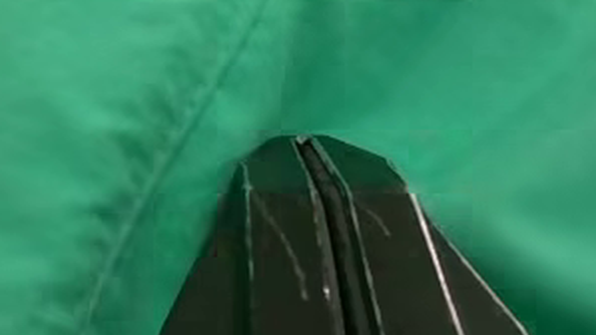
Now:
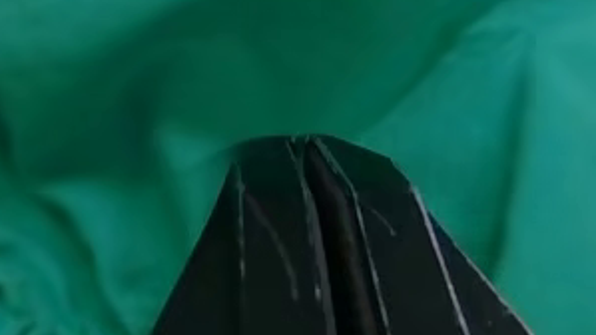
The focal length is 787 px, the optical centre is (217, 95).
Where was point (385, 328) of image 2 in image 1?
on the gripper
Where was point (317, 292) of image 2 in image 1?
on the gripper
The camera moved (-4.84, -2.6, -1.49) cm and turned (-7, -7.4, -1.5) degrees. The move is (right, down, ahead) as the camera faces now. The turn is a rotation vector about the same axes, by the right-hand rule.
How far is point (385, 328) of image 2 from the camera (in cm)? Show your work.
Match in image 1: it moves with the camera, so can't triangulate
Depth ≈ 6.2 cm
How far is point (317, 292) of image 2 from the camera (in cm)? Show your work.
Match in image 1: it moves with the camera, so can't triangulate
Depth ≈ 6.4 cm
